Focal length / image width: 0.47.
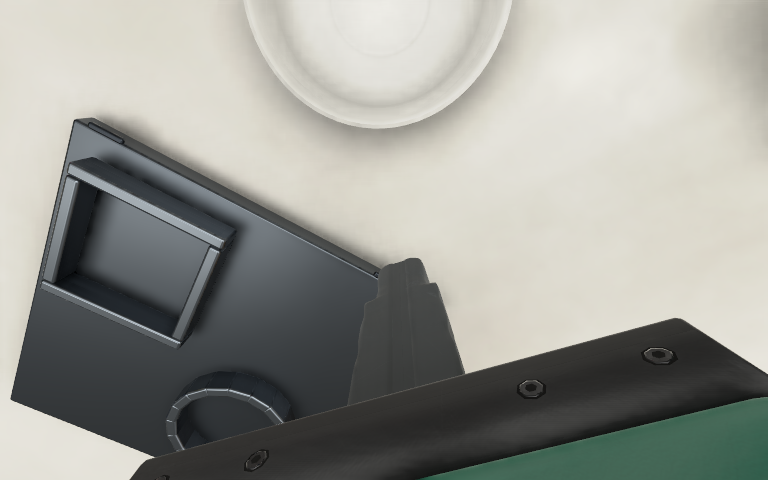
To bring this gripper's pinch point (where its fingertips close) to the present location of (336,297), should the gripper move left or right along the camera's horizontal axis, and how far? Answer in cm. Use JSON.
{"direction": "left", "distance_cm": 4.2}

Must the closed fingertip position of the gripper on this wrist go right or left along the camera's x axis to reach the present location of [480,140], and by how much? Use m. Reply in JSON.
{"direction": "right", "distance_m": 0.045}

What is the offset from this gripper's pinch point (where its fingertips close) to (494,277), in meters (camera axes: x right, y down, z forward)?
(0.063, 0.004, 0.066)

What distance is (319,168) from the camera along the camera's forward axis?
0.227 meters

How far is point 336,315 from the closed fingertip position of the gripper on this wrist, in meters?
0.082

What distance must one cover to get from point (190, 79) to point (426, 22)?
13.4 cm

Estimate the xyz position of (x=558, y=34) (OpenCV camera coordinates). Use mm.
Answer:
(91, -107, 196)

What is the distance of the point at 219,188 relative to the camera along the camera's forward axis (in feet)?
0.744

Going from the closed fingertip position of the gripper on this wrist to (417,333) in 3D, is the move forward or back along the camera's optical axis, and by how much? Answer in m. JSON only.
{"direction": "back", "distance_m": 0.073}

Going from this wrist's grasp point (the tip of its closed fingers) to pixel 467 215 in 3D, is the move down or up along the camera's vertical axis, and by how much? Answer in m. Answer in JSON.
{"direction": "up", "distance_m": 0.037}

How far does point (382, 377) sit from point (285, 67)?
147mm

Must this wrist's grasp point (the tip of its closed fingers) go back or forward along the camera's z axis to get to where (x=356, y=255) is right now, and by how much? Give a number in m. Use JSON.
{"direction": "forward", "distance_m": 0.064}

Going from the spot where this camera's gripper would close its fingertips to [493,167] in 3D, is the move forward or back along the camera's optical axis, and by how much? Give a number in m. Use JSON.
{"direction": "forward", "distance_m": 0.039}

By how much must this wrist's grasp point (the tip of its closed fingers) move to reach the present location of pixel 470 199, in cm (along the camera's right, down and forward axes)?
(4.2, -4.6, 4.7)

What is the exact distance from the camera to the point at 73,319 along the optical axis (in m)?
0.259

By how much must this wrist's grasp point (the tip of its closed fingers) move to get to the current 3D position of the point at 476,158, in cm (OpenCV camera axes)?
(4.4, -6.9, 3.7)

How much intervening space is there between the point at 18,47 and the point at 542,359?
0.301 metres

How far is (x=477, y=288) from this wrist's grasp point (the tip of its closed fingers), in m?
0.088

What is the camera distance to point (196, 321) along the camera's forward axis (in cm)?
25.0

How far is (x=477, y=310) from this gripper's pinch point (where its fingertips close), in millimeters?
97
